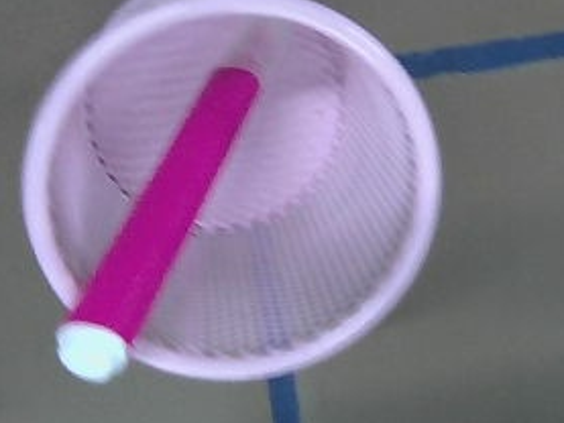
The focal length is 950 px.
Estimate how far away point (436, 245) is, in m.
0.332
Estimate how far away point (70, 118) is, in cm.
20.5
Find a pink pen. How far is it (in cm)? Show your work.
Pixel: (117, 304)
Opposite edges: (133, 208), (188, 235)
Size in the image = sqrt((188 - 133)**2 + (235 - 208)**2) = 61 px
Real size ~ 1.4 cm
Distance from the camera = focal length * real size / size in the image = 950 * 1.4 / 61 = 21.8 cm
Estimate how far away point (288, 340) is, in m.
0.232
